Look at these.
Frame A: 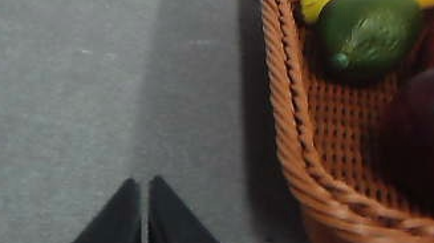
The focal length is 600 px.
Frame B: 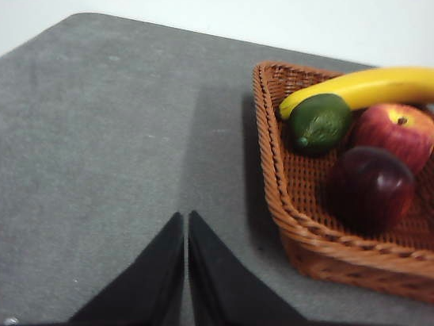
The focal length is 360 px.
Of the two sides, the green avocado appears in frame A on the right.
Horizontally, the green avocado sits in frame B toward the right.
